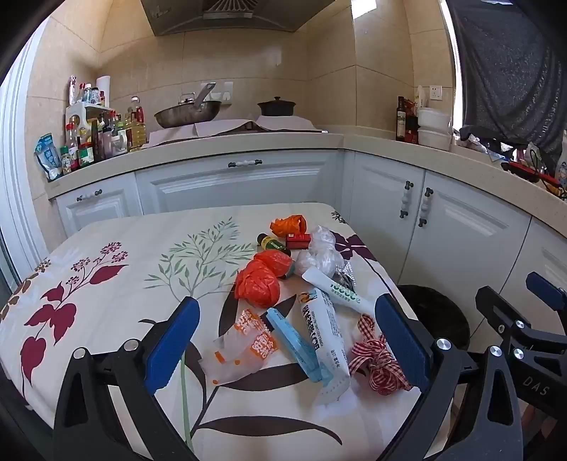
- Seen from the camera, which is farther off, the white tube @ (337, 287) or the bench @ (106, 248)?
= bench
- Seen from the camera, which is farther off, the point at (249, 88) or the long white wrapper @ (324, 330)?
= point at (249, 88)
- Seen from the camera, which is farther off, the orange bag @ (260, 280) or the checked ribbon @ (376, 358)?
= orange bag
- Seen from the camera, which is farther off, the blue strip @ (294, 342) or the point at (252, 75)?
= point at (252, 75)
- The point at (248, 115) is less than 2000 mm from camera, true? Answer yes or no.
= Yes
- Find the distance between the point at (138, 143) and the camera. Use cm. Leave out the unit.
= 77.3
